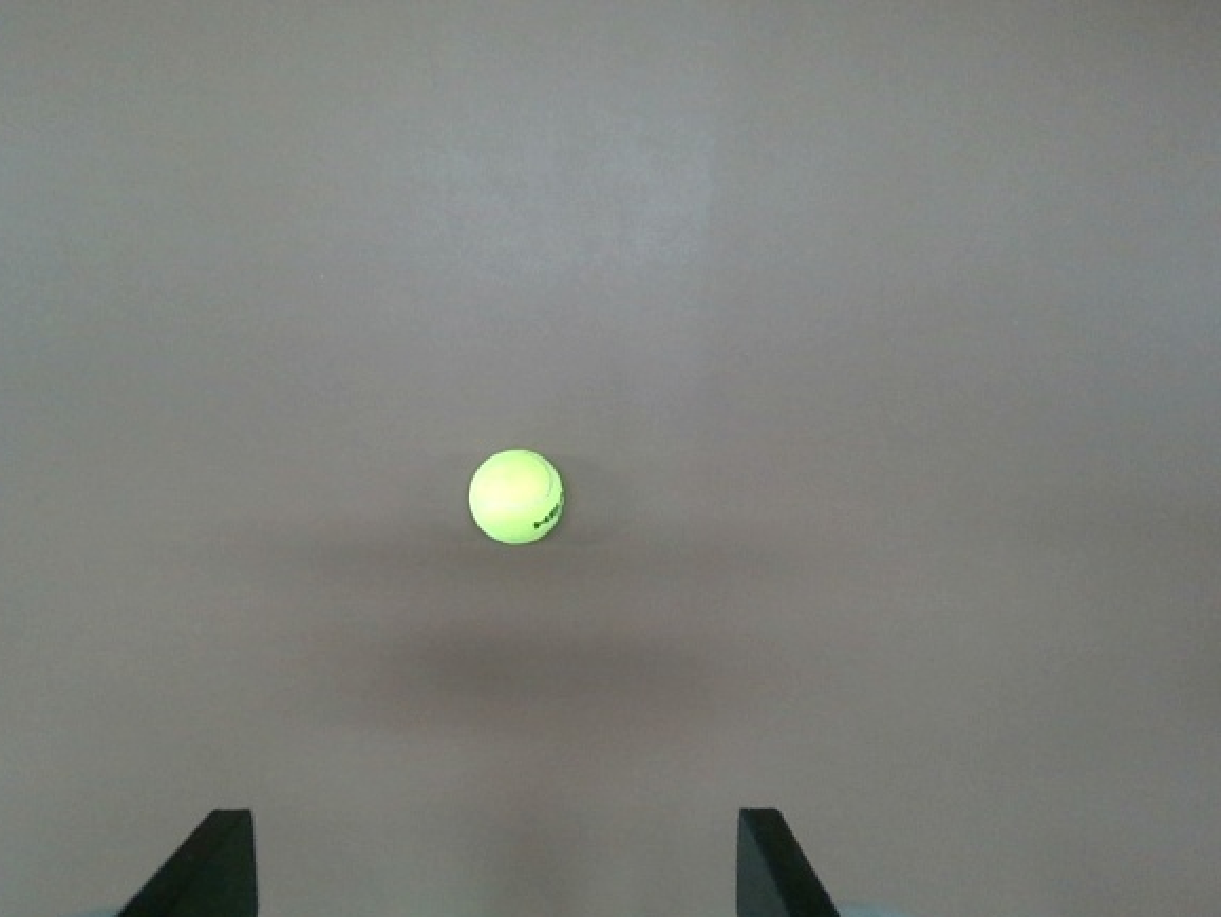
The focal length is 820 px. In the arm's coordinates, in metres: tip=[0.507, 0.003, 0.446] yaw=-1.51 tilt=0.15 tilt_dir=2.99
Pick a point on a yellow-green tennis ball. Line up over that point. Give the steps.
Yellow-green tennis ball: at (514, 487)
Going straight down, the gripper lands at: (556, 456)
Error right in the picture: about -0.027 m
Error up in the picture: about -0.010 m
Picture right, in the arm's axes = (cos(yaw), sin(yaw)) = (cos(-1.51), sin(-1.51)) = (0.061, -0.998)
Picture up, in the arm's axes = (-sin(yaw), cos(yaw)) = (0.998, 0.061)
Move = error right * picture right + error up * picture up = -0.027 * (0.061, -0.998) + (-0.010) * (0.998, 0.061) = (-0.012, 0.026) m
Goal = tip + move = (0.507, 0.003) + (-0.012, 0.026) = (0.495, 0.029) m
Length of the move = sqrt((-0.012)^2 + 0.026^2) = 0.029 m
Lined up before the move (within 0.02 m)? 0.029 >= 0.02, so no
